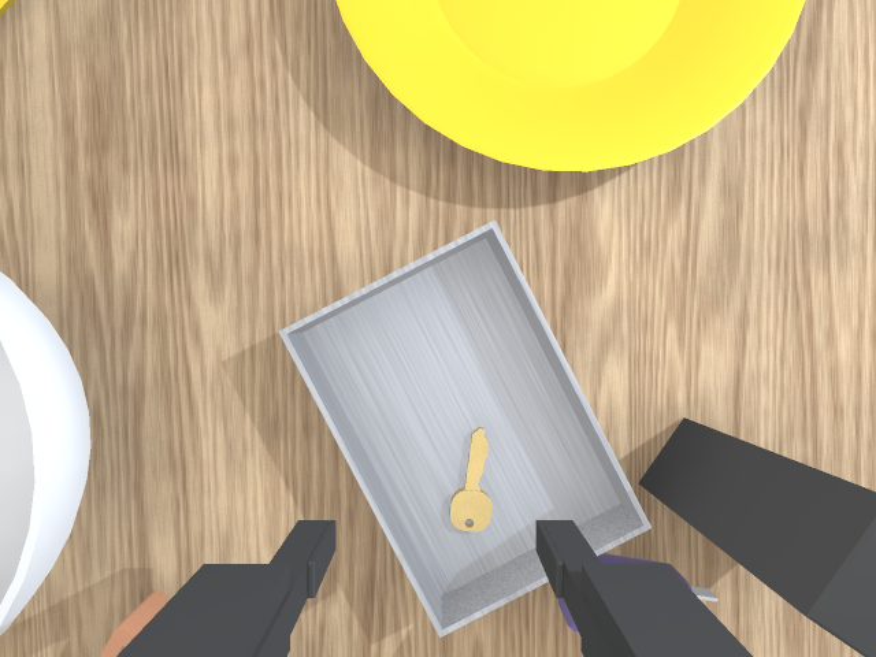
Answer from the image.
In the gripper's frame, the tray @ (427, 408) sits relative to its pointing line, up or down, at 1.0 inches up.
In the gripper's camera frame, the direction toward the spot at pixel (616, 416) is up.
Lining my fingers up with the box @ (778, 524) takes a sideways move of 4.0 inches right.
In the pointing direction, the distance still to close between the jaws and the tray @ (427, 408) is 2.3 inches.
